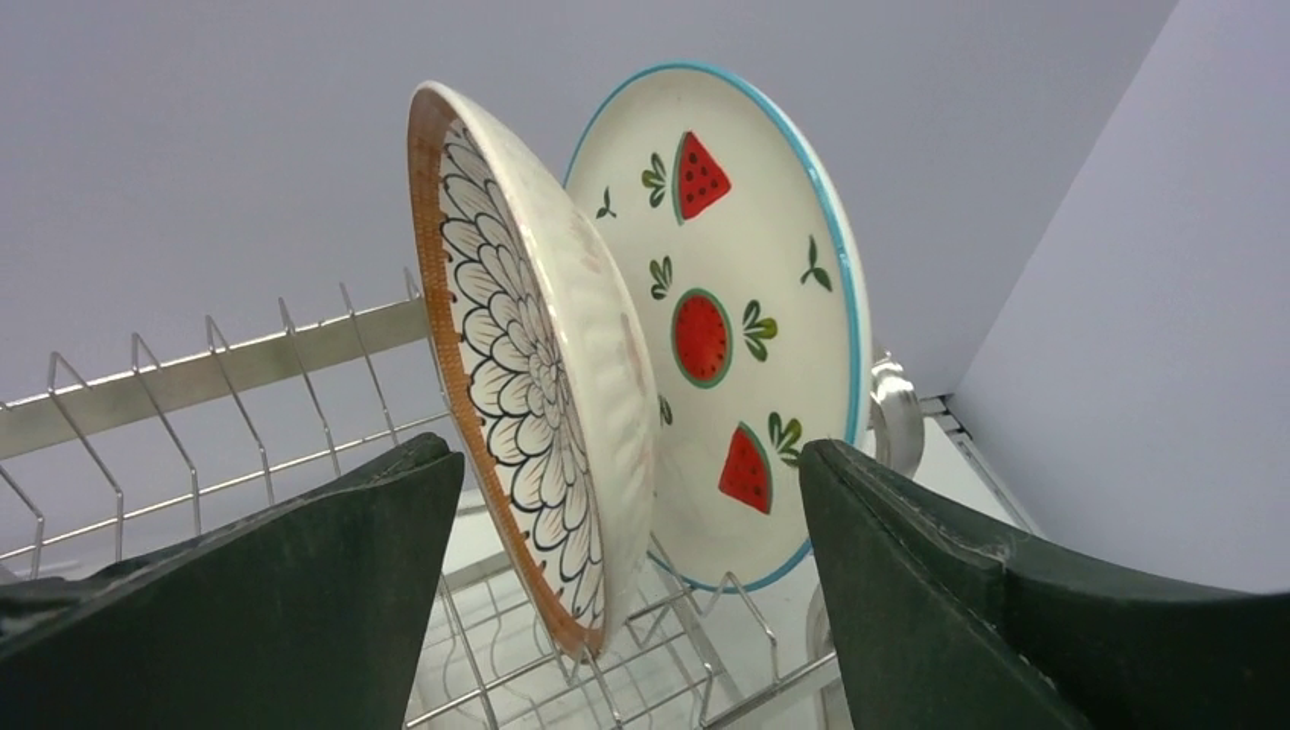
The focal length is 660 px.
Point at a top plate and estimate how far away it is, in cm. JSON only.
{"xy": [695, 175], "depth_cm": 25.5}
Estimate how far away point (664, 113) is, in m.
0.259
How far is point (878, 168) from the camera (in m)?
0.554
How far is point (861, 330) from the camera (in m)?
0.183
